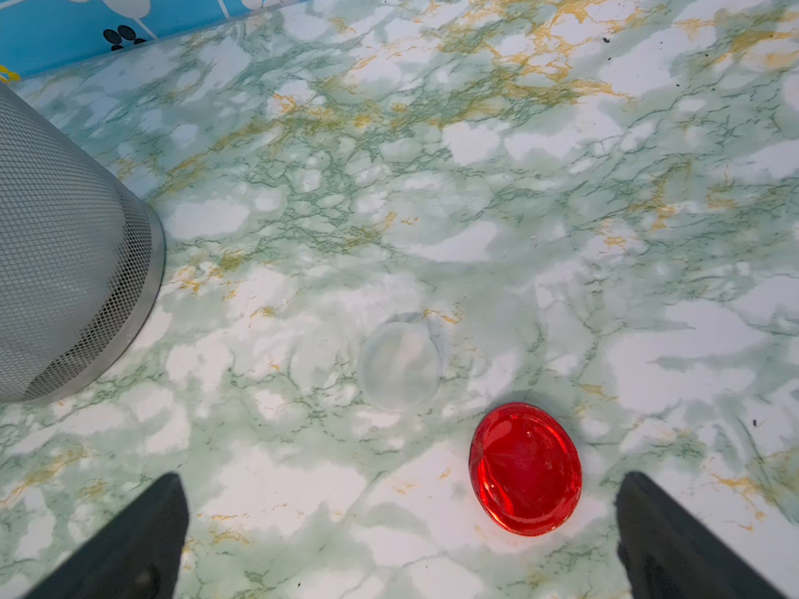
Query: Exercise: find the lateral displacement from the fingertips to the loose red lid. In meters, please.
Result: Right by 0.076 m
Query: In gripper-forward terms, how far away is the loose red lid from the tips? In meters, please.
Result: 0.112 m
